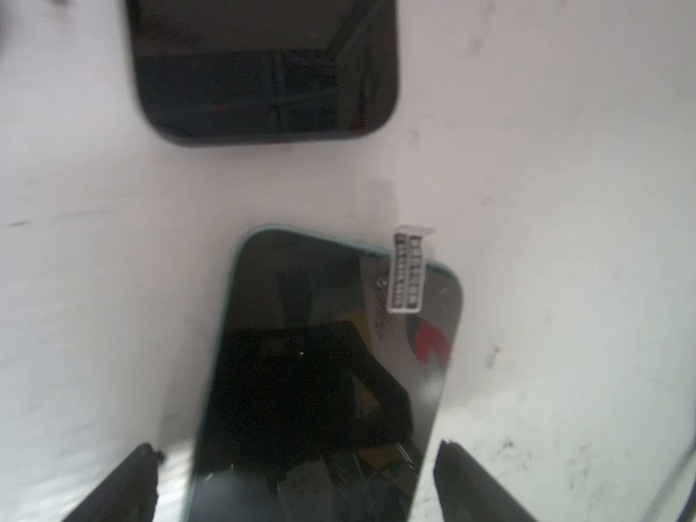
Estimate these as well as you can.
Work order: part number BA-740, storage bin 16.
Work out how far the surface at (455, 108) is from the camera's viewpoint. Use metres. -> 0.116
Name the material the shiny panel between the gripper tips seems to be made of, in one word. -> Glass
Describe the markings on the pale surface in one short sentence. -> It has scattered dark smudges and scuffs.
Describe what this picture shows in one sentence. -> Two dark, glossy, phone-like panels with rounded corners lie on a scuffed pale surface, with dark gripper tips at the bottom edge.
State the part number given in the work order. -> Part number BA-740
